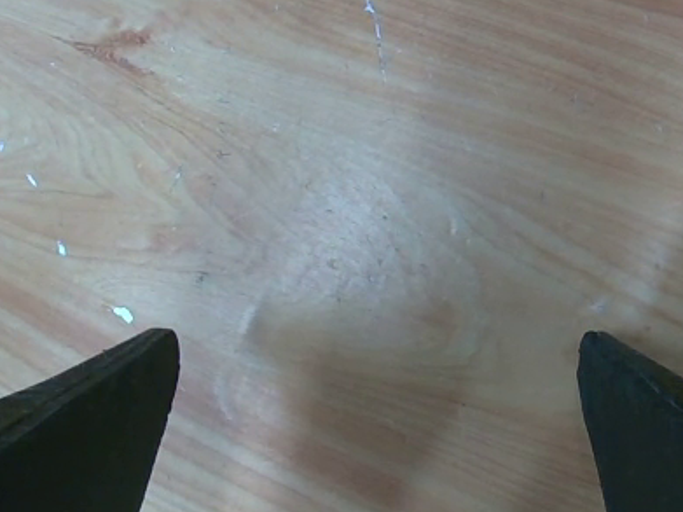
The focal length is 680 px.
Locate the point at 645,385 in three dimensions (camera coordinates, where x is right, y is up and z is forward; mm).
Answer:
(50, -21, 107)

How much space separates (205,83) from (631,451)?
13.1 centimetres

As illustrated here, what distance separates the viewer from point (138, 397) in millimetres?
134

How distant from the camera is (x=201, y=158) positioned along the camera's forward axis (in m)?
0.178

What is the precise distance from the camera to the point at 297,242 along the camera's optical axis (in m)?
0.170

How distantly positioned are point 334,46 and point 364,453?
0.325 feet

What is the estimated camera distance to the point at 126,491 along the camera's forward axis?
5.02 inches

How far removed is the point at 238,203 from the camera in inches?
6.88

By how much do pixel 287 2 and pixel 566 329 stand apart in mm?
103

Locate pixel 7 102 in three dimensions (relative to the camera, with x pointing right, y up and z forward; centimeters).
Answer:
(-9.2, 4.3, 19.7)

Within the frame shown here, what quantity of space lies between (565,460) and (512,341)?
2.9cm

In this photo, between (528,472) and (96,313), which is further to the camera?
(96,313)

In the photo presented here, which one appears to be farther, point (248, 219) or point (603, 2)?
point (248, 219)

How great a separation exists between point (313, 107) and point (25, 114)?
0.085 metres

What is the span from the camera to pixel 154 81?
0.182 meters

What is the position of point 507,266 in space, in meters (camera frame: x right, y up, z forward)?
(0.038, -0.002, 0.153)

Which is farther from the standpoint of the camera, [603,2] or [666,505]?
[603,2]

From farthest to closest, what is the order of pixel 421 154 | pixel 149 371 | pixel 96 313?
pixel 96 313 → pixel 421 154 → pixel 149 371

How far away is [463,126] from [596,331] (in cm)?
5.5

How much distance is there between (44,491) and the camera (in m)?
0.100

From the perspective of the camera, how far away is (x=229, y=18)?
174 mm

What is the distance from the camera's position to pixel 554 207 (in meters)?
0.149

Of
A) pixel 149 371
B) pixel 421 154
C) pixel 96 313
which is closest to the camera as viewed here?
pixel 149 371
